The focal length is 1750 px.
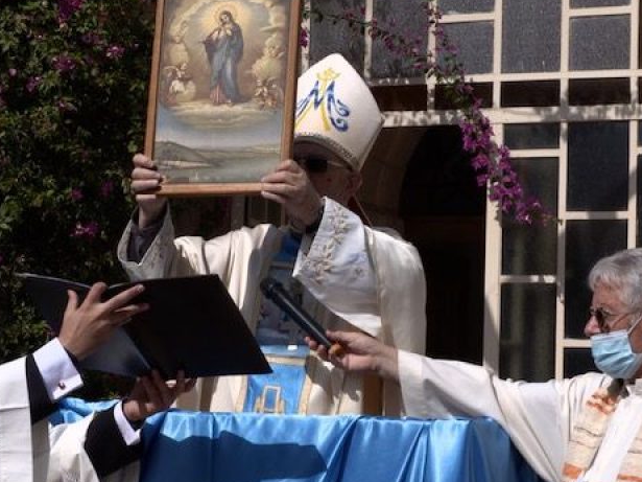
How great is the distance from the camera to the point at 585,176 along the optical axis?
682 cm

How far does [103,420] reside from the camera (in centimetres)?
439

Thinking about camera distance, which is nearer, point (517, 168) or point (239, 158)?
point (239, 158)

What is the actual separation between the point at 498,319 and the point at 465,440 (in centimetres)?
272

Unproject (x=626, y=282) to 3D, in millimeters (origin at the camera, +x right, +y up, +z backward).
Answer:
(756, -103, -4321)

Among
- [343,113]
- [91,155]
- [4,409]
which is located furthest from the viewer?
[91,155]

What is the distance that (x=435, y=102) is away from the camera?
7131 millimetres

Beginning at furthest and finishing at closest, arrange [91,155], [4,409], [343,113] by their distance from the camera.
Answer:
1. [91,155]
2. [343,113]
3. [4,409]

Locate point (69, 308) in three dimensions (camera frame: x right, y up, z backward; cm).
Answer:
(-59, -16, -412)

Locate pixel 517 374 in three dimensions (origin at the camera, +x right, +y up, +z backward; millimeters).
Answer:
(775, -527, -6893)

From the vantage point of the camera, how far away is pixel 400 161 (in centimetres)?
822

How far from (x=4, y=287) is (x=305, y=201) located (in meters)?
2.39

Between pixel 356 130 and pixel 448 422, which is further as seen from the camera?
pixel 356 130

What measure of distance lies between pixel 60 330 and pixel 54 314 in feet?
0.23

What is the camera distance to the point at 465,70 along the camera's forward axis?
7.05 metres

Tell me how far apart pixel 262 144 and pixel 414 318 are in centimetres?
76

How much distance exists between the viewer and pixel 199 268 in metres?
5.07

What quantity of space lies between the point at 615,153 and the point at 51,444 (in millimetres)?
3091

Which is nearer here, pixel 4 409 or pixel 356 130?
pixel 4 409

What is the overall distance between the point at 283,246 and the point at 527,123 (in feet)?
6.87

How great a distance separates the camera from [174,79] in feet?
15.4

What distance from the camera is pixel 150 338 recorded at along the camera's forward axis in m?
4.17

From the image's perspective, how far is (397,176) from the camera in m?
8.32
